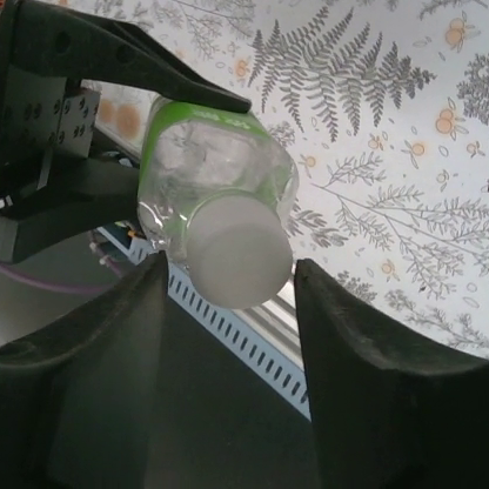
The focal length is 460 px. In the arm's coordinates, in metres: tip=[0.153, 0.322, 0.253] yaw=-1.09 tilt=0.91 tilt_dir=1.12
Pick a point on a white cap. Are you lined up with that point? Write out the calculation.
White cap: pixel (234, 258)
Spot straight below the gripper: (230, 264)
Error right in the picture ≈ 0.008 m
Error up in the picture ≈ 0.005 m
Picture right, in the arm's axes = (cos(yaw), sin(yaw)) = (cos(-1.09), sin(-1.09)) = (0.462, -0.887)
Picture up, in the arm's axes = (-sin(yaw), cos(yaw)) = (0.887, 0.462)
Move = error right × picture right + error up × picture up = 0.008 × (0.462, -0.887) + 0.005 × (0.887, 0.462) = (0.008, -0.005) m
New position = tip + move = (0.153, 0.322) + (0.008, -0.005) = (0.161, 0.317) m
Length of the move = √(0.008² + (-0.005)²) = 0.009 m
Lined up (within 0.02 m)? 0.009 < 0.02, so yes
